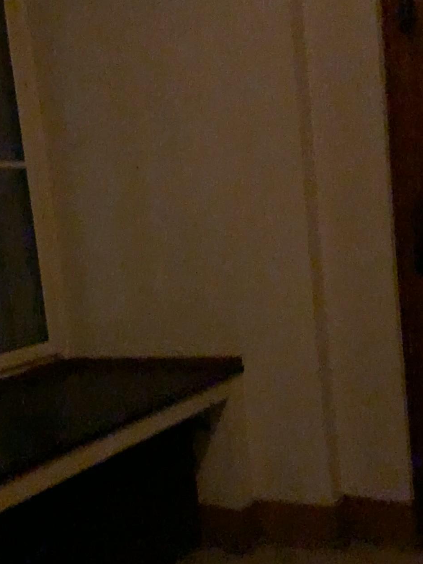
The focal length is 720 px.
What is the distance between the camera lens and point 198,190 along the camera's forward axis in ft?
11.6

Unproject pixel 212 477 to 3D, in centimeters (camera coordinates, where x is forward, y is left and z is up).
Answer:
(354, 0, -97)

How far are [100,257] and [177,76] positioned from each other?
3.36 ft

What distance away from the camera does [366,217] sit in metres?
3.36

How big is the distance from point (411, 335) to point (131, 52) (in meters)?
1.94

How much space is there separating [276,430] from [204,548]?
0.68 metres

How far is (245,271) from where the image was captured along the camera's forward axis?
3501 mm

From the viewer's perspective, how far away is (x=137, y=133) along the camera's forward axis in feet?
12.0

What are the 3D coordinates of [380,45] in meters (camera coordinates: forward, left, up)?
(3.28, -0.75, 1.05)

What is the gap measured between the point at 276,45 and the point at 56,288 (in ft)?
5.54

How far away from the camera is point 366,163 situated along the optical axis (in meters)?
3.34

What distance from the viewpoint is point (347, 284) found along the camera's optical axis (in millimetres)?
3455

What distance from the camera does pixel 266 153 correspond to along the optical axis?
3.38 metres

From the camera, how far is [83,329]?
3926 millimetres

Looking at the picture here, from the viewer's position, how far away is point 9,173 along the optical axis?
12.7ft

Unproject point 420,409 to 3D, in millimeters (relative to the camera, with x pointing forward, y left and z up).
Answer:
(3427, -988, -605)

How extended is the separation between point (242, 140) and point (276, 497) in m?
1.76
